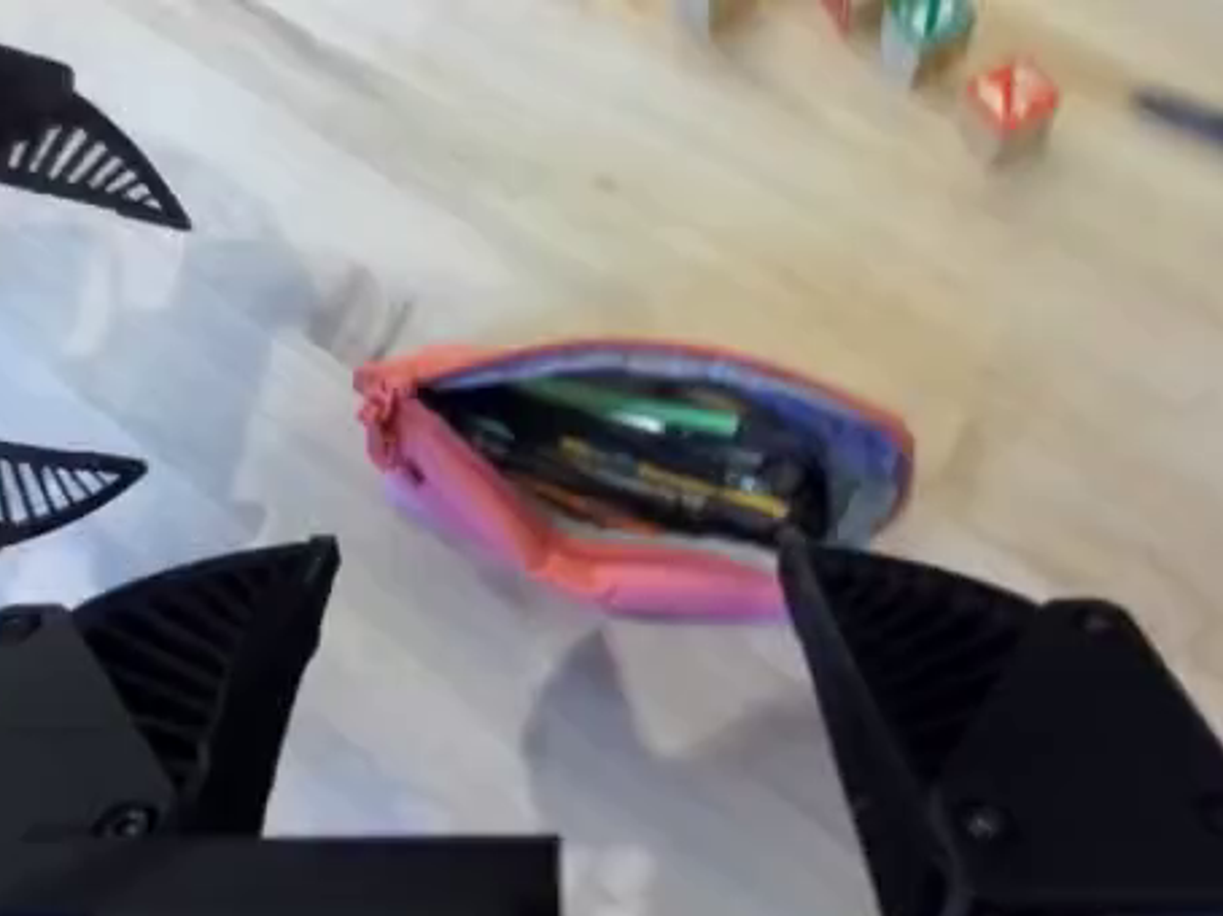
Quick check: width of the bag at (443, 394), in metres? ~0.103 metres
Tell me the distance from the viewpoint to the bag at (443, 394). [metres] ~0.394 metres
